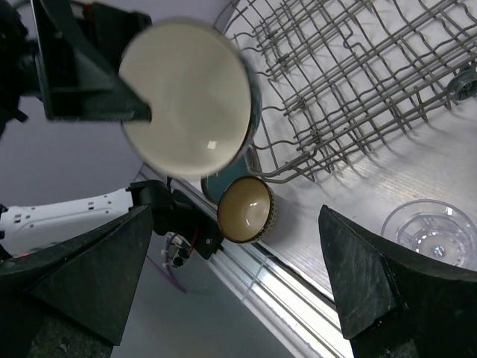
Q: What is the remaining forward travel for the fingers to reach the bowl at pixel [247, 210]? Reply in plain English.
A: 20.7cm from the fingertips.
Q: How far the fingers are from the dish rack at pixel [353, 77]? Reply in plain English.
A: I'd put it at 43.1cm.
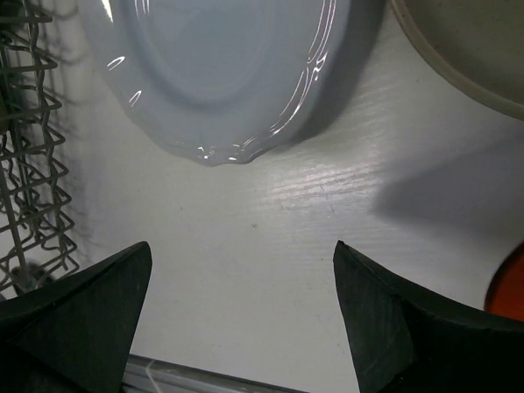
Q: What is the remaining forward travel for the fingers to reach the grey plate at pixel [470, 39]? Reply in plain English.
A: 3.4cm from the fingertips.
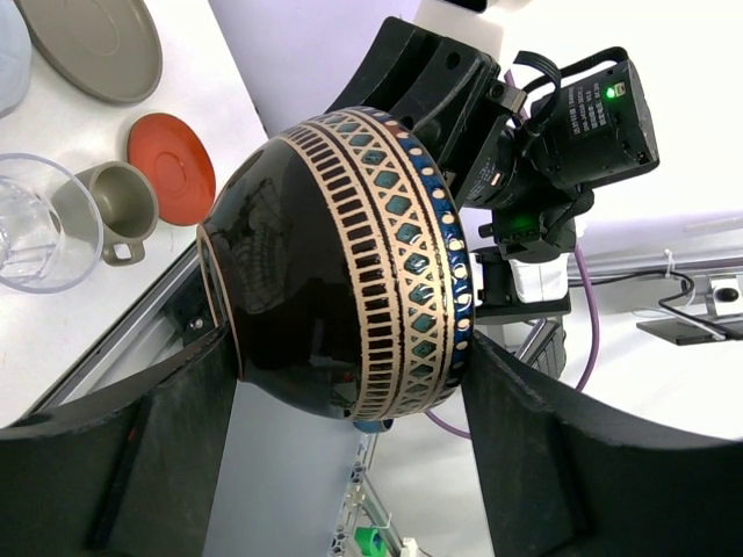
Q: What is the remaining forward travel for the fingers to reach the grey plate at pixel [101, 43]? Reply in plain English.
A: 35.3cm from the fingertips.
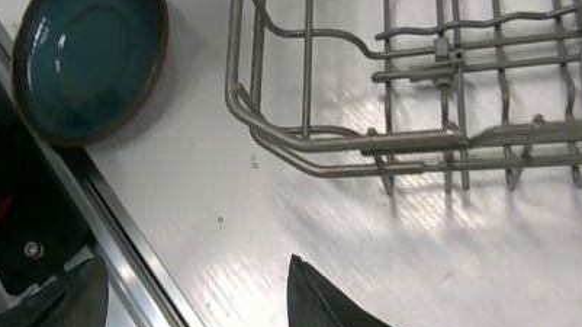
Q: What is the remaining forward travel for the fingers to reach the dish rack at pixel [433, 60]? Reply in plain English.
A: 18.5cm from the fingertips.
